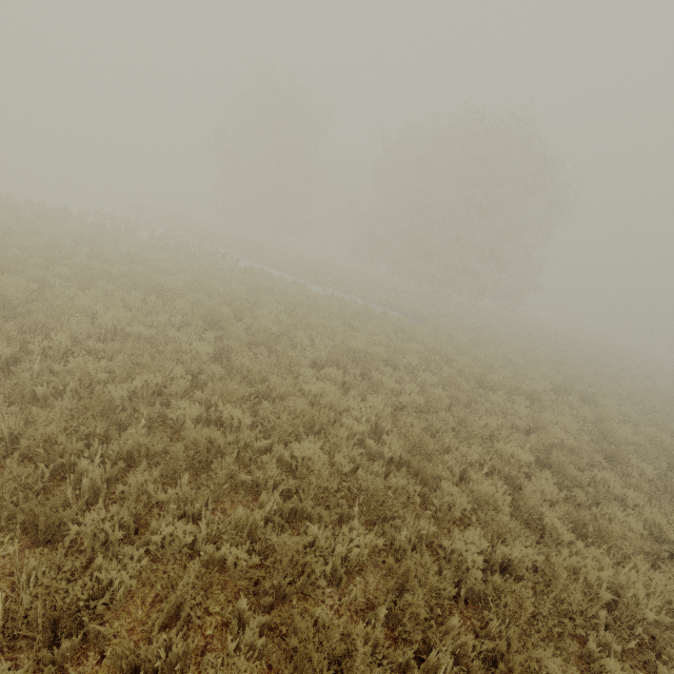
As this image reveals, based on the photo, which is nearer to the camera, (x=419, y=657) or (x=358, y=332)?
(x=419, y=657)

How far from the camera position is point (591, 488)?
666 centimetres

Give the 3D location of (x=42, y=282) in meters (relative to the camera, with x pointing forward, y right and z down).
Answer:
(9.09, -7.94, -1.46)

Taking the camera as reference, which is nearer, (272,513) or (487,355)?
(272,513)

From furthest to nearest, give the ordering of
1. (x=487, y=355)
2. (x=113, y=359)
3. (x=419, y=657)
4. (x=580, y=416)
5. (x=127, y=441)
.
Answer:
(x=487, y=355) > (x=580, y=416) > (x=113, y=359) > (x=127, y=441) > (x=419, y=657)

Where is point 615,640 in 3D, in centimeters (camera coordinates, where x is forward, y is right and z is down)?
(374, 309, 337)

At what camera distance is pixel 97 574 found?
2.77m

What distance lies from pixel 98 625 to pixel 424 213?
3263cm

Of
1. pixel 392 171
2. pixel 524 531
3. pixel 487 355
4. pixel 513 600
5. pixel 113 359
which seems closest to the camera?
pixel 513 600

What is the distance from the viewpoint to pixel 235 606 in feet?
10.2

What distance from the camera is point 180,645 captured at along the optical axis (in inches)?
95.4

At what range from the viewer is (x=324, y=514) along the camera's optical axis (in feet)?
13.0

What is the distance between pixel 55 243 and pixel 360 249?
31214 millimetres

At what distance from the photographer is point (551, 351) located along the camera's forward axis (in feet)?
72.5

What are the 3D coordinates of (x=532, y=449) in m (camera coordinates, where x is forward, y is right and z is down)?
(7.29, 4.23, 2.43)

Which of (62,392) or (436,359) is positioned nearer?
(62,392)

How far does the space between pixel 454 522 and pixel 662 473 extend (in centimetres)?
678

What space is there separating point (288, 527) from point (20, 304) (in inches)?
303

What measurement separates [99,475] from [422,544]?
382 cm

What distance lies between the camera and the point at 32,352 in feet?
18.4

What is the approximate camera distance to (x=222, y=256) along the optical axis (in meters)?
21.0
